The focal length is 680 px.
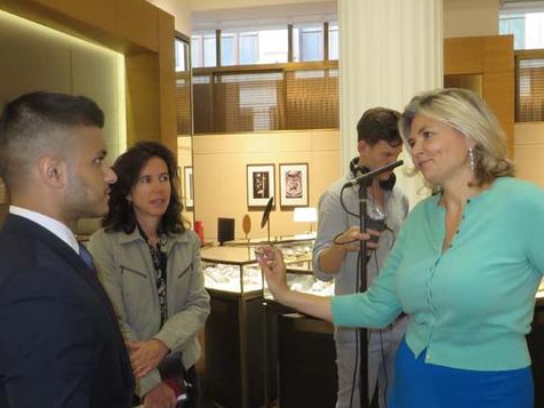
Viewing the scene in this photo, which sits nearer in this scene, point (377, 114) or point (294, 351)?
point (377, 114)

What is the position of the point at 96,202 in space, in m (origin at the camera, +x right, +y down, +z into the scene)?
(-0.35, 0.00, 1.39)

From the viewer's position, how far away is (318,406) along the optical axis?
4.04 m

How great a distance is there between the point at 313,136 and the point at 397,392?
991 centimetres

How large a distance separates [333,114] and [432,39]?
25.4 feet

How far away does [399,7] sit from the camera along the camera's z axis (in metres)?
3.84

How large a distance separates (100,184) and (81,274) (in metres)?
0.21

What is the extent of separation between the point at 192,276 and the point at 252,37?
1057 centimetres

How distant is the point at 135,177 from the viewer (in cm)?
243

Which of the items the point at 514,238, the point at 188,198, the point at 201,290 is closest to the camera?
the point at 514,238

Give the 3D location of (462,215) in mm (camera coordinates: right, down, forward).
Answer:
(520, 31, 1840)

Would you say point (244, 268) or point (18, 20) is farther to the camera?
point (18, 20)

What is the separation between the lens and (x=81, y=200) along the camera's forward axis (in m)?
1.37

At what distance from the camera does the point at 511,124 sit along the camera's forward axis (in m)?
10.3

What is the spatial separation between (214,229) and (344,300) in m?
10.2

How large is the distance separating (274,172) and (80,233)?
182 inches

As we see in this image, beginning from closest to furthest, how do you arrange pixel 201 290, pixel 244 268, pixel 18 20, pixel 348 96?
pixel 201 290
pixel 348 96
pixel 244 268
pixel 18 20

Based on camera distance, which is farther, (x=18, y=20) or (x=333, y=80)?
(x=333, y=80)

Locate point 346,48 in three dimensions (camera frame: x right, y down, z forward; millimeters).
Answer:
(434, -897, 3956)

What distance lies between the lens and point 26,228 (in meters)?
1.29

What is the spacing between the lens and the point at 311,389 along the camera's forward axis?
406cm

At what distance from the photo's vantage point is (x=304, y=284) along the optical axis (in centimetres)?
440

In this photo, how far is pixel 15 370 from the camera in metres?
1.16
